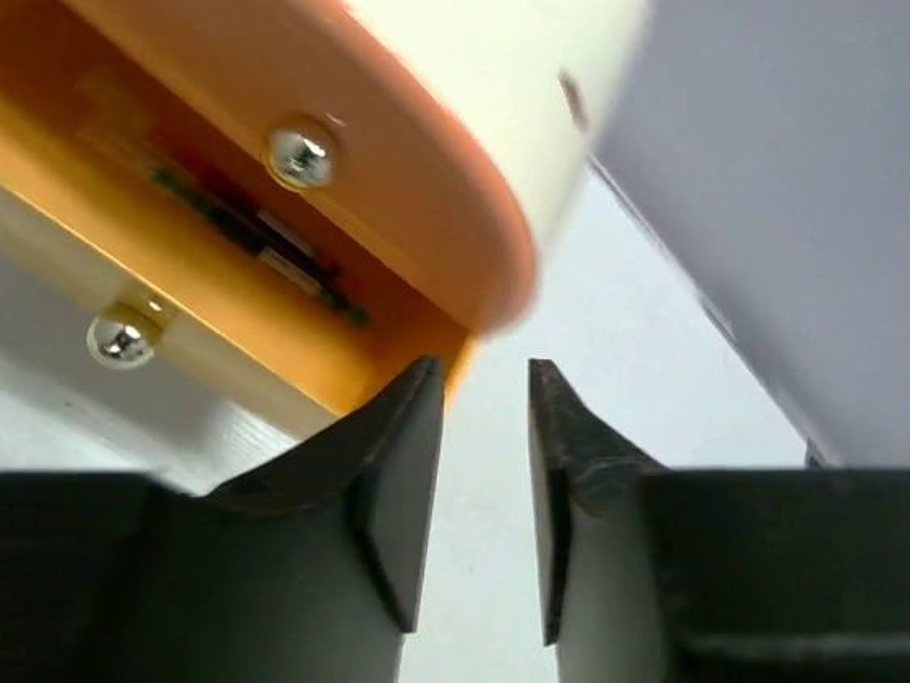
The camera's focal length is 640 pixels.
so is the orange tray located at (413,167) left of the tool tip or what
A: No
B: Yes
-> B
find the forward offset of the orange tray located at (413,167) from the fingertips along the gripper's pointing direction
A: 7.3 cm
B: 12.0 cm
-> A
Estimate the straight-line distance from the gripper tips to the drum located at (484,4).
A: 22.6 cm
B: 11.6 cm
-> B
